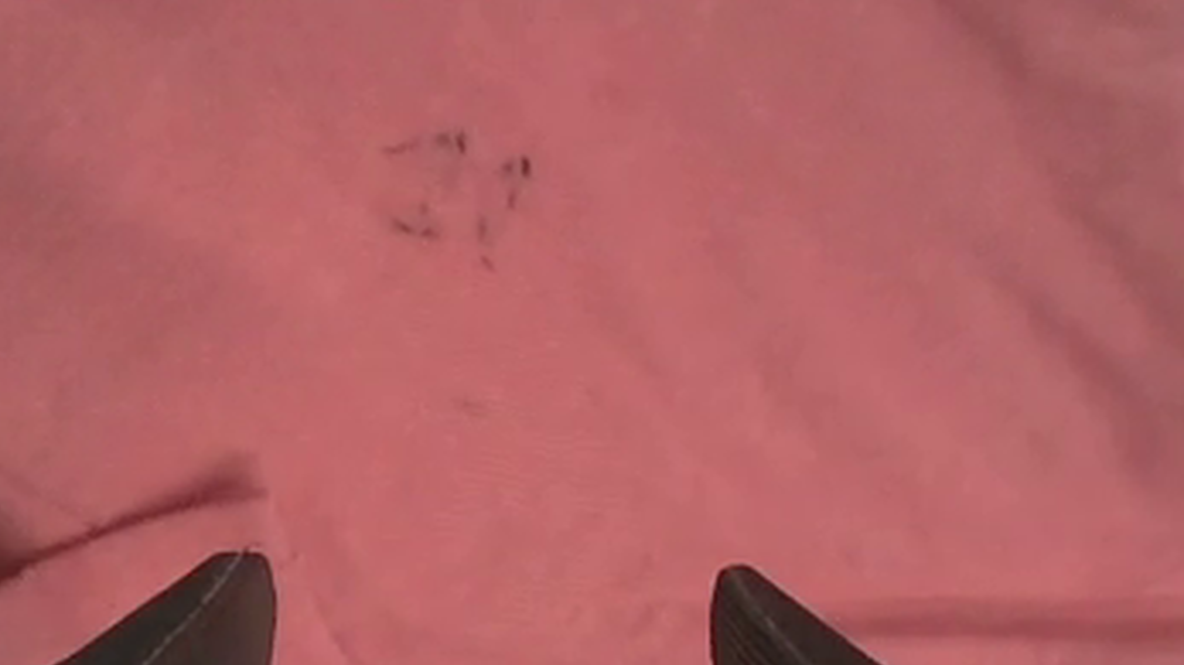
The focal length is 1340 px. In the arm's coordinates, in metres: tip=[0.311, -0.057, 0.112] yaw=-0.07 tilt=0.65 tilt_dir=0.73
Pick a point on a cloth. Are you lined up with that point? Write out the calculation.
Cloth: at (581, 107)
Going straight down, the gripper lands at: (226, 330)
Gap right in the image ≈ 0.067 m
Gap up in the image ≈ 0.032 m
Image right, in the arm's axes = (cos(yaw), sin(yaw)) = (cos(-0.07), sin(-0.07)) = (0.998, -0.070)
Image up, in the arm's axes = (-sin(yaw), cos(yaw)) = (0.070, 0.998)
Move = gap right × image right + gap up × image up = 0.067 × (0.998, -0.070) + 0.032 × (0.070, 0.998) = (0.069, 0.027) m
Goal = tip + move = (0.311, -0.057) + (0.069, 0.027) = (0.380, -0.030) m
Length of the move = √(0.069² + 0.027²) = 0.074 m
Lined up (within 0.02 m)? 0.074 ≥ 0.02, so no
